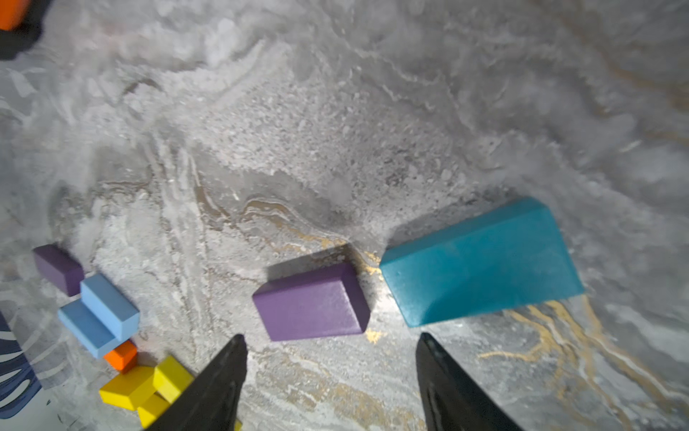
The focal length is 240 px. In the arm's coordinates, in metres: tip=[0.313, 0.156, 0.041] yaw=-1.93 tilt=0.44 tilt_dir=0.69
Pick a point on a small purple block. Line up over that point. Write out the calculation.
Small purple block: at (312, 304)
Spot straight below the gripper: (353, 314)
Error right in the picture ≈ -0.022 m
Error up in the picture ≈ -0.001 m
Picture right, in the arm's axes = (cos(yaw), sin(yaw)) = (cos(-1.93), sin(-1.93)) = (-0.352, -0.936)
Picture up, in the arm's axes = (-sin(yaw), cos(yaw)) = (0.936, -0.352)
Move = error right × picture right + error up × picture up = -0.022 × (-0.352, -0.936) + (-0.001) × (0.936, -0.352) = (0.007, 0.021) m
New position = tip + move = (0.313, 0.156) + (0.007, 0.021) = (0.320, 0.177) m
Length of the move = √(0.007² + 0.021²) = 0.022 m
Lined up before the move (within 0.02 m)? 0.022 ≥ 0.02, so no
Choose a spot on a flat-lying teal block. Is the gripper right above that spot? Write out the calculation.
Flat-lying teal block: at (491, 264)
Spot straight below the gripper: (353, 314)
Error right in the picture ≈ 0.051 m
Error up in the picture ≈ 0.035 m
Picture right, in the arm's axes = (cos(yaw), sin(yaw)) = (cos(-1.93), sin(-1.93)) = (-0.352, -0.936)
Picture up, in the arm's axes = (-sin(yaw), cos(yaw)) = (0.936, -0.352)
Move = error right × picture right + error up × picture up = 0.051 × (-0.352, -0.936) + 0.035 × (0.936, -0.352) = (0.015, -0.060) m
New position = tip + move = (0.313, 0.156) + (0.015, -0.060) = (0.328, 0.096) m
Length of the move = √(0.015² + (-0.060)²) = 0.062 m
Lined up (within 0.02 m)? 0.062 ≥ 0.02, so no
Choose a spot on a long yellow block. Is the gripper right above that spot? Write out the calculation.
Long yellow block: at (125, 392)
Spot straight below the gripper: (353, 314)
Error right in the picture ≈ -0.214 m
Error up in the picture ≈ -0.134 m
Picture right, in the arm's axes = (cos(yaw), sin(yaw)) = (cos(-1.93), sin(-1.93)) = (-0.352, -0.936)
Picture up, in the arm's axes = (-sin(yaw), cos(yaw)) = (0.936, -0.352)
Move = error right × picture right + error up × picture up = -0.214 × (-0.352, -0.936) + (-0.134) × (0.936, -0.352) = (-0.050, 0.247) m
New position = tip + move = (0.313, 0.156) + (-0.050, 0.247) = (0.263, 0.403) m
Length of the move = √((-0.050)² + 0.247²) = 0.252 m
Lined up (within 0.02 m)? 0.252 ≥ 0.02, so no
